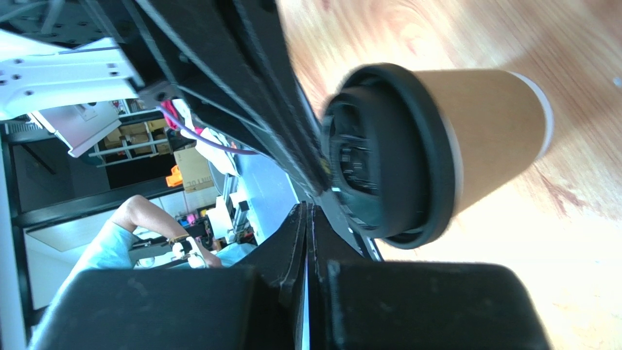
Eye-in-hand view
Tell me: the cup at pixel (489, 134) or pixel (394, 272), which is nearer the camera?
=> pixel (394, 272)
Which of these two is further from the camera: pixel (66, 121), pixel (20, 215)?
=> pixel (20, 215)
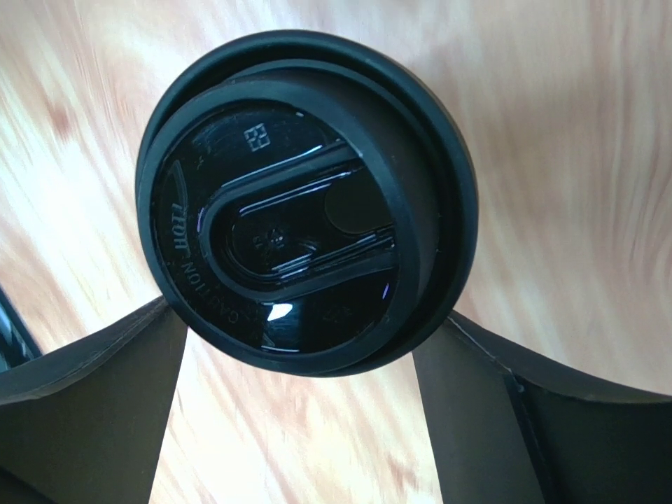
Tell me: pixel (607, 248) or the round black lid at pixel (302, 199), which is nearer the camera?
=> the round black lid at pixel (302, 199)
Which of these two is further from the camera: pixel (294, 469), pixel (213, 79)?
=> pixel (294, 469)
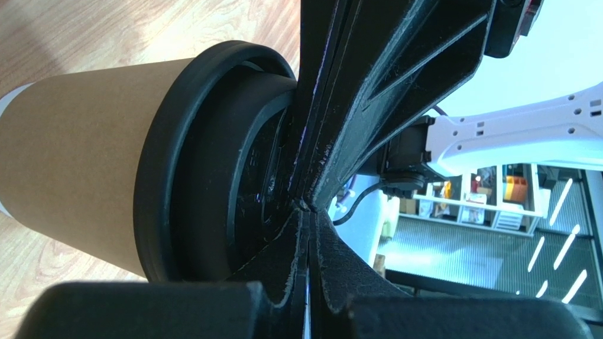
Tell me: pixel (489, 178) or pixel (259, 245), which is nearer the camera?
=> pixel (259, 245)
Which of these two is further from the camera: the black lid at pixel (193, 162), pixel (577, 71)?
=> pixel (577, 71)
